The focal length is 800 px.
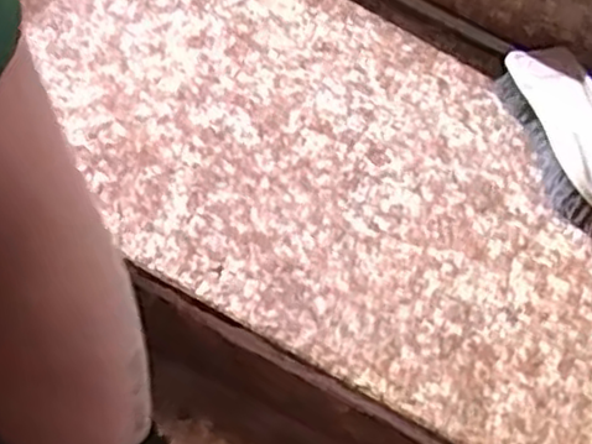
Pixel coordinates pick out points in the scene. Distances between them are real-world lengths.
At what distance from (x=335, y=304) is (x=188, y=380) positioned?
0.15 metres

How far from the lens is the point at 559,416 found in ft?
1.60

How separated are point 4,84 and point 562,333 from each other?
381 mm

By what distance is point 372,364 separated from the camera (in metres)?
0.48

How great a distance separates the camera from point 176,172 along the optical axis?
524mm

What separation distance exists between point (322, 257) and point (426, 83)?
170mm

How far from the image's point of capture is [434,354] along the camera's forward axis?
492 millimetres

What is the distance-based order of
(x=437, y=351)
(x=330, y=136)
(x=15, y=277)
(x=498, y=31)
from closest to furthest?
(x=15, y=277), (x=437, y=351), (x=330, y=136), (x=498, y=31)

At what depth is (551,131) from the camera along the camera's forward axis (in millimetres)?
550

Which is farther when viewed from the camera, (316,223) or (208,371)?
(208,371)

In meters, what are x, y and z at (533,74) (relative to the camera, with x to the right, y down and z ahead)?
(0.172, -0.107, 0.568)

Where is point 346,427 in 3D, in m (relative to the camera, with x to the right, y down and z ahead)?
(0.033, 0.136, 0.531)

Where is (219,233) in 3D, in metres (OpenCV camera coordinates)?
(-0.048, 0.007, 0.509)

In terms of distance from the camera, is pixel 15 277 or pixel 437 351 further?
pixel 437 351

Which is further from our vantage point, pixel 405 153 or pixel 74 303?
pixel 405 153

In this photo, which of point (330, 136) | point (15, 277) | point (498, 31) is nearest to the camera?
point (15, 277)

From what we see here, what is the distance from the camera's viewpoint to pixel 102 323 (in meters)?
0.30

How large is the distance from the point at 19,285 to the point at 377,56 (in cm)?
37.8

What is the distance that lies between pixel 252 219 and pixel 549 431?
8.87 inches

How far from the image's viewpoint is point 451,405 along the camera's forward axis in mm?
475

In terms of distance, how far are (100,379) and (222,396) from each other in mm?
290

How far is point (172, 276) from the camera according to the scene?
49.3cm

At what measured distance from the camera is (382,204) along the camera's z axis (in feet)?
1.76
